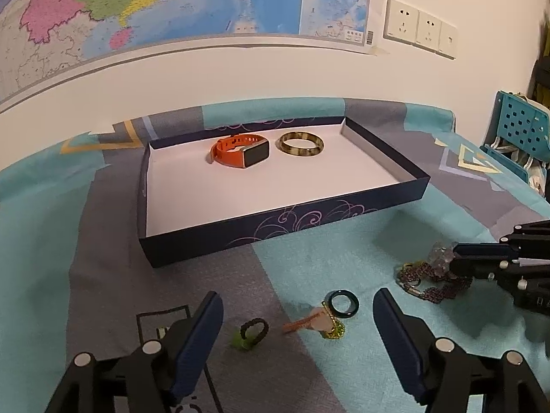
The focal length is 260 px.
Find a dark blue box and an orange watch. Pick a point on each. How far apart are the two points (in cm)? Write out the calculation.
Dark blue box: at (286, 223), depth ≈ 21.8 cm
Orange watch: at (244, 150), depth ≈ 28.3 cm
Gap across the image ≈ 9.7 cm
Depth gap = 28.3 - 21.8 = 6.5 cm
Straight-line distance = √(gap across the image² + depth gap²) = √(9.7² + 6.5²) = 11.7 cm
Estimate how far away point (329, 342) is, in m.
0.156
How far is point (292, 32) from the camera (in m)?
0.338
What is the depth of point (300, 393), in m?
0.129
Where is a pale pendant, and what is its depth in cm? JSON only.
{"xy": [325, 326], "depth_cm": 15.7}
